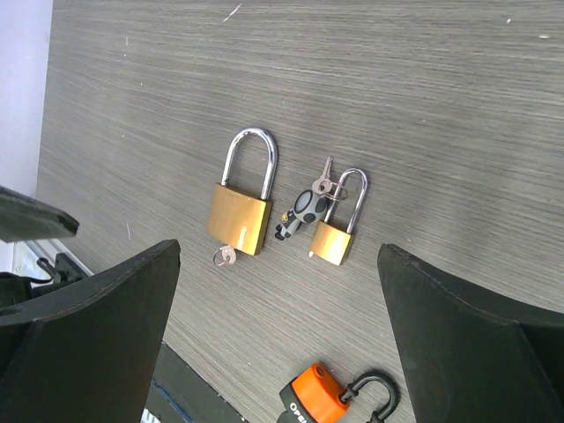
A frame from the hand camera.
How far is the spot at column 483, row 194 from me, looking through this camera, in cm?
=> 21.2 cm
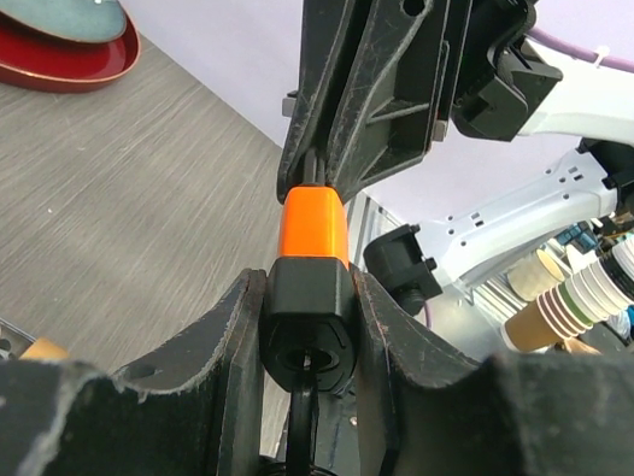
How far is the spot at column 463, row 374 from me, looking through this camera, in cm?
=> 6.9 cm
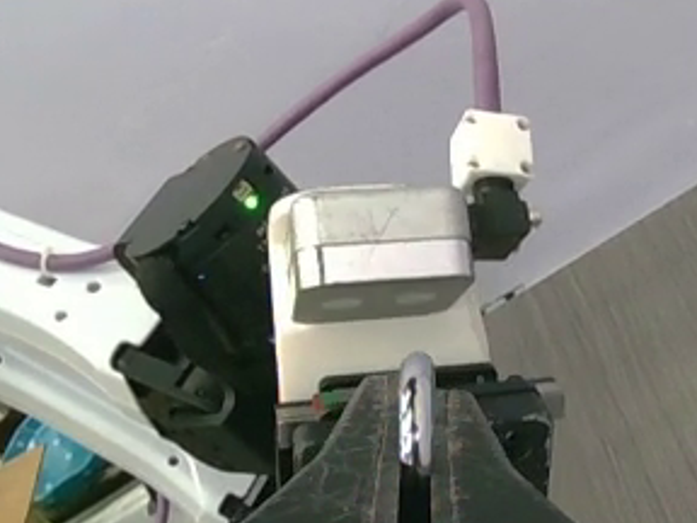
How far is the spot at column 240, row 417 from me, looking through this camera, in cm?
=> 35.9 cm
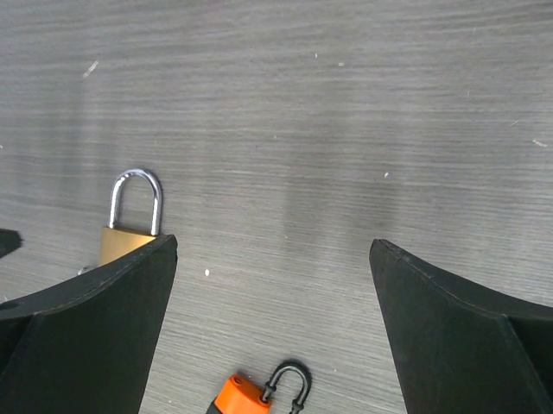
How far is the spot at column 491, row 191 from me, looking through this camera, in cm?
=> 22.4 cm
